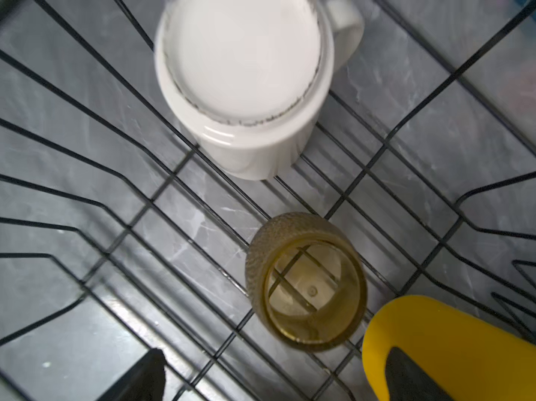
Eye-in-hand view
For this image, determine the depth of the cream mug. (Unit: m) A rough figure will do. Number only.
0.11
Does the end effector have to travel left to line up with the cream mug?
yes
